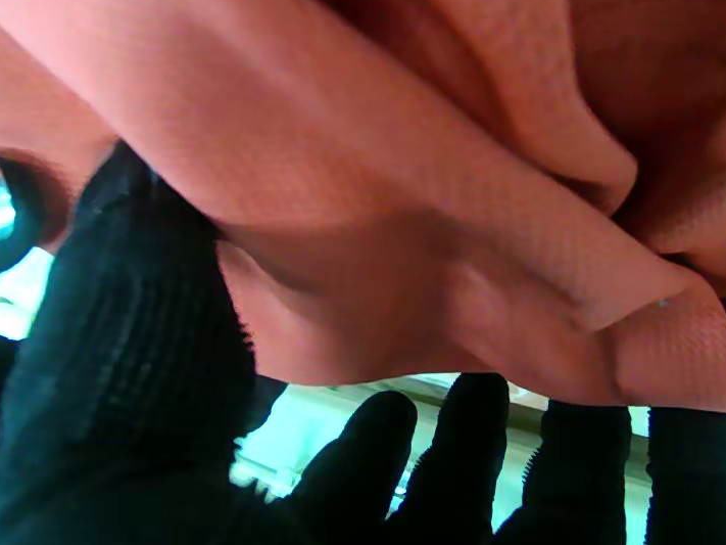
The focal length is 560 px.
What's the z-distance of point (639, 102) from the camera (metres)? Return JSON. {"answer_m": 0.072}
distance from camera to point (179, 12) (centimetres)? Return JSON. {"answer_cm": 5.8}
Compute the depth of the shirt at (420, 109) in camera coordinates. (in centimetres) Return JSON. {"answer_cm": 6.4}
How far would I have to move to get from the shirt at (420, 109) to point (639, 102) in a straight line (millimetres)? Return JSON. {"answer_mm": 30}
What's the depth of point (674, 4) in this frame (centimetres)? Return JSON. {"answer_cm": 6.3}
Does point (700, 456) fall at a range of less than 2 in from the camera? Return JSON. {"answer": false}
